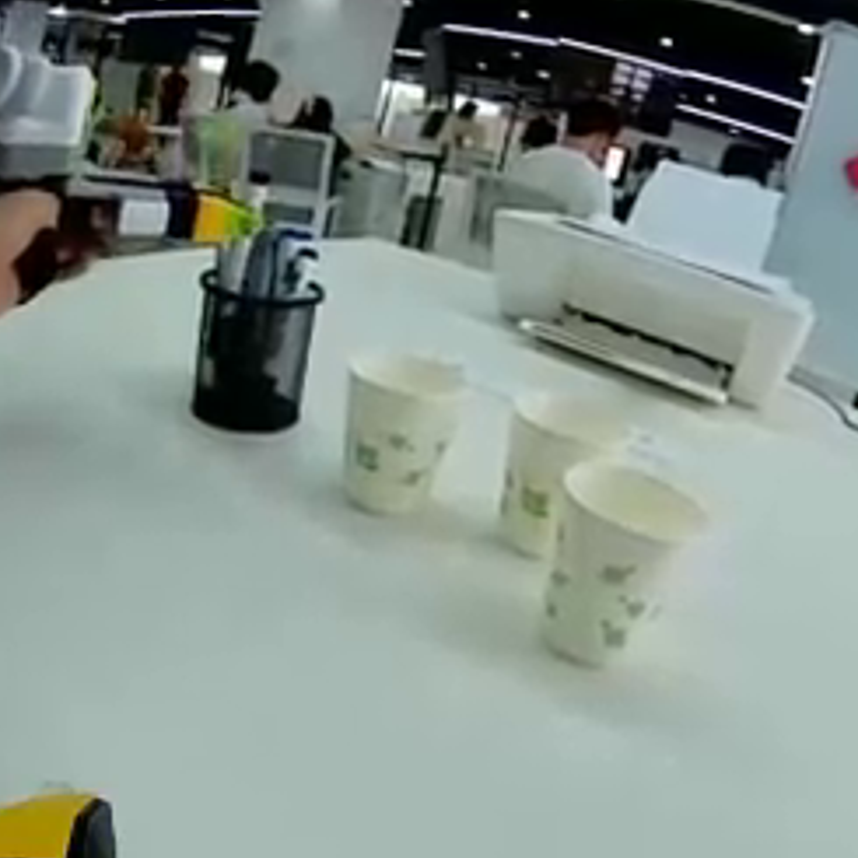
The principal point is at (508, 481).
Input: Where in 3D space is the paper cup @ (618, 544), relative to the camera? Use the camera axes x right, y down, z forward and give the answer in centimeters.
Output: [4.8, 2.8, 32.4]
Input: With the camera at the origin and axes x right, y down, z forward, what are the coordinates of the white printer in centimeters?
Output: [26.7, -18.9, 90.0]
